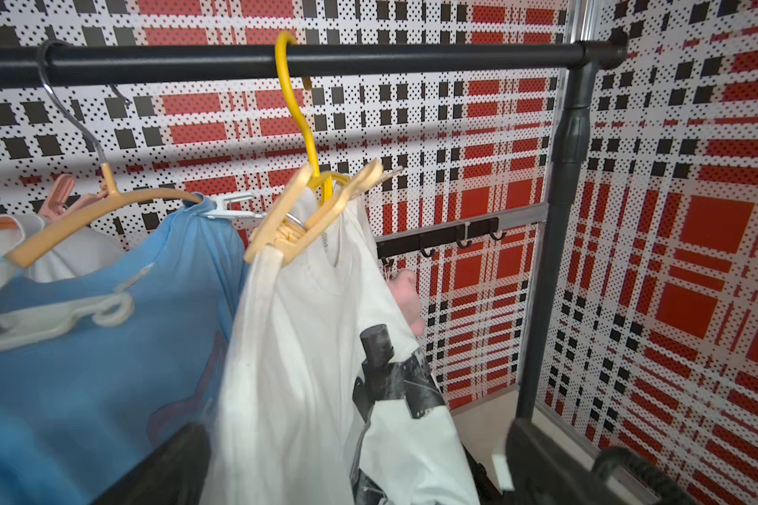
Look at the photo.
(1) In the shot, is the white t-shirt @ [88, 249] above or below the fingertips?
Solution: Above.
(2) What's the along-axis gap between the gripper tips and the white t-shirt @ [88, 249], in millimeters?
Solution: Approx. 222 millimeters.
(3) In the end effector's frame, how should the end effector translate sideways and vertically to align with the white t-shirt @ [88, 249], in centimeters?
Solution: Left 26.7 centimeters and down 4.3 centimeters.
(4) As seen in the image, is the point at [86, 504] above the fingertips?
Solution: No.
